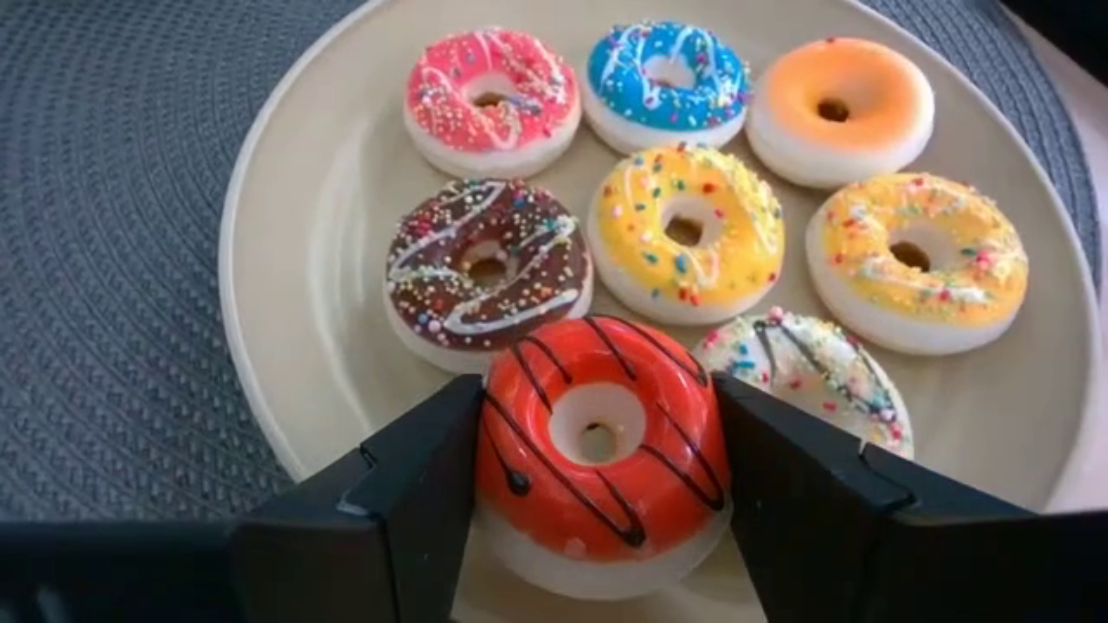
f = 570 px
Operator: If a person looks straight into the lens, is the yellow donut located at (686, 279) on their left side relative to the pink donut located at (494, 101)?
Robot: yes
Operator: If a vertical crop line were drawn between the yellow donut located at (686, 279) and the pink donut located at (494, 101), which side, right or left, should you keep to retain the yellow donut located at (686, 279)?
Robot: right
